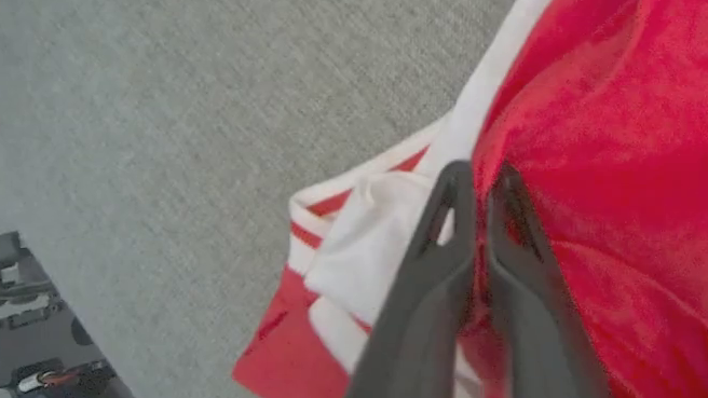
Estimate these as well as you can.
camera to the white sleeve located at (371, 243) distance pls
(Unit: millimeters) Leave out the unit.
124
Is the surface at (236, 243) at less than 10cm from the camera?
nope
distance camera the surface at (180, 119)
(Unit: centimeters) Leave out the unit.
16.6
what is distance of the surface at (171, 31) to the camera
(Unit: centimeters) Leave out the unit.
16.5
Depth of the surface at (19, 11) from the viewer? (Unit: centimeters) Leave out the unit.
19.4
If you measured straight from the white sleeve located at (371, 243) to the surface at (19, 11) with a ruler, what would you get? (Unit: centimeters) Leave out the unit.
15.4
